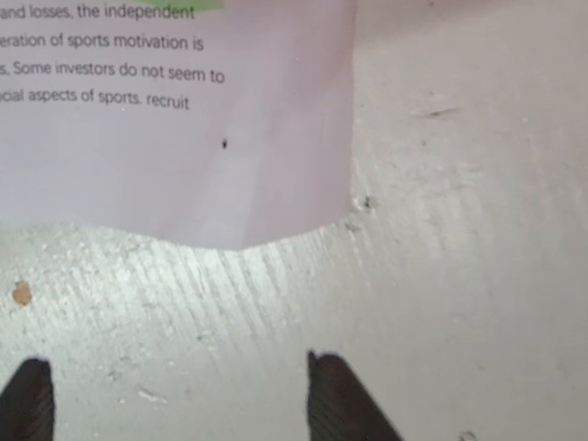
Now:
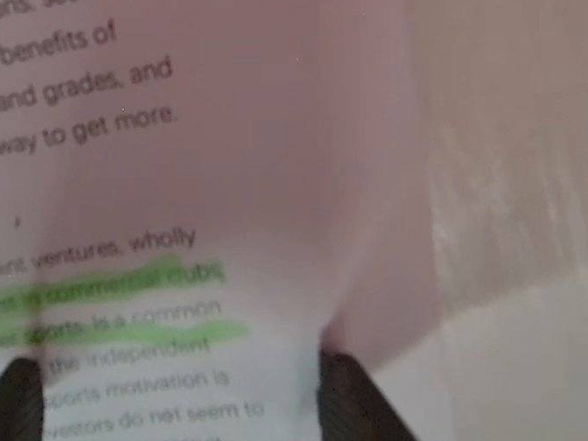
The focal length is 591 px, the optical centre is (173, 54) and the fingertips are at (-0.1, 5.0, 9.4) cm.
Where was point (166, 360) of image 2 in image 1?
[161, 21]
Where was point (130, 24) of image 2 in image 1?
out of view
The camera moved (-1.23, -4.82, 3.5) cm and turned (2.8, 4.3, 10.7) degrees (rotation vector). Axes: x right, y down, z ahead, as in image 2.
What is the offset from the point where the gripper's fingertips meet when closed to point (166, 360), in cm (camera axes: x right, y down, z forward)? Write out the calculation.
Match in image 1: (161, 21)
Lens distortion: small
Without the rotation = (161, 21) rotated by (-2.8, -4.3, -10.7) degrees = (114, 57)
Parallax in y = 57 - 360 = -303 px
Pixels from centre = 57 - 54 = 3 px
Depth = (focal length · move down - pixels from centre · move ahead) / parallax = (591 · (-4.82) - 3 · 3.5) / (-303) = (-2848.62 - 10.5) / (-303) = -2859.12 / (-303) = 9.4 cm
Right of the camera ≈ -0.1 cm
Down from the camera ≈ 4.6 cm
Offset = (right, down, depth) - fingertips = (-0.1, 4.6, 9.4) - (-0.1, 5.0, 9.4) = (0.0, -0.4, 0.0) cm
Would closing now pinch that exact spot? yes
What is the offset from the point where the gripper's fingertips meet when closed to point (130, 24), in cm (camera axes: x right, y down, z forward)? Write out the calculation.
Match in image 1: out of view, so can't triangulate
Estimated depth ≈ 8.4 cm
Right of the camera = (x - centre x) · depth / focal length = (130 - 173) · 8.4 / 591 = -0.6 cm
Down from the camera = (y - centre y) · depth / focal length = (24 - 54) · 8.4 / 591 = -0.4 cm
Offset = (right, down, depth) - fingertips = (-0.6, -0.4, 8.4) - (-0.1, 5.0, 9.4) = (-0.5, -5.4, -1.0) cm
Would closing now pinch that exact spot? no
